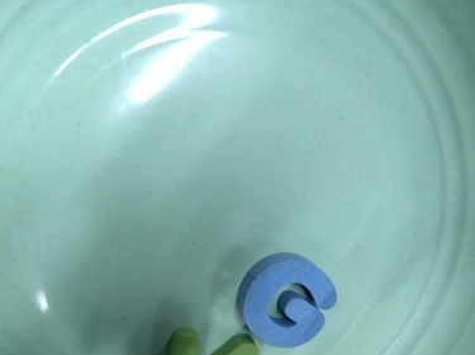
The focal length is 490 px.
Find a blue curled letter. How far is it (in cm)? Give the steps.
Pixel: (279, 270)
Opposite edges: (246, 274), (322, 325)
Apparent size = sqrt((322 - 246)^2 + (325 - 274)^2) = 92 px
Physical size: about 3.2 cm
Distance from the camera = focal length * physical size / apparent size = 490 * 3.2 / 92 = 17.0 cm
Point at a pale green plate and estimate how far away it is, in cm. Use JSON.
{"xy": [112, 116], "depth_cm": 14.8}
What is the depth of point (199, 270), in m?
0.164
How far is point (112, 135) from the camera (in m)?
0.149
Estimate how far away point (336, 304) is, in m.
0.176
